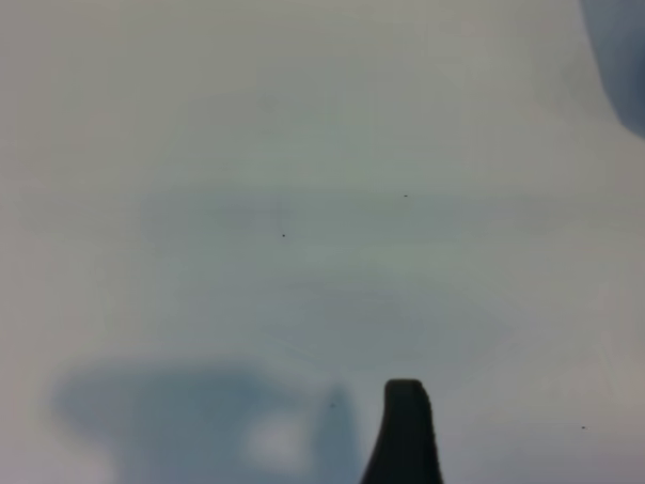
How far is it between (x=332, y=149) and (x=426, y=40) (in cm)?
11.7

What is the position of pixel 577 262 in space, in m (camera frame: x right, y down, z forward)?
(0.140, 0.011, 0.304)

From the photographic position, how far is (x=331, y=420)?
0.26m

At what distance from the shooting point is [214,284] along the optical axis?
0.30 meters

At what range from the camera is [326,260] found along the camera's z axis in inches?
11.96

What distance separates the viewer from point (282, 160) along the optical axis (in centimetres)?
33.7

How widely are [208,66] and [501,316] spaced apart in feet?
0.80

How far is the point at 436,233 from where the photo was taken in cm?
31.1

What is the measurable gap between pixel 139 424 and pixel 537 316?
203mm

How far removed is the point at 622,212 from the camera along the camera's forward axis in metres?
0.32

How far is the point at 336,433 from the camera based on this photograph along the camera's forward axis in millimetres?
256

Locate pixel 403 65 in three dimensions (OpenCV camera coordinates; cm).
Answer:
(5.5, -12.1, 37.7)

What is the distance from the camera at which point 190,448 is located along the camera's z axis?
25.2 cm

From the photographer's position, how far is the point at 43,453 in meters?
0.25

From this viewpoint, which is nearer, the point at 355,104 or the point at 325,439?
the point at 325,439

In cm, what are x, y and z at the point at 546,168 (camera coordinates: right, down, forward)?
(13.7, -4.5, 33.7)

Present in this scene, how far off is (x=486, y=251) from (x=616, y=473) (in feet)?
0.40

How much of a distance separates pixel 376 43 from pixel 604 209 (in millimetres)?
186

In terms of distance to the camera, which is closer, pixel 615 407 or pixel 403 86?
pixel 615 407

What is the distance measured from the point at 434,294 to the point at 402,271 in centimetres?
2.1

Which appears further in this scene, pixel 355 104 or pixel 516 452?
pixel 355 104
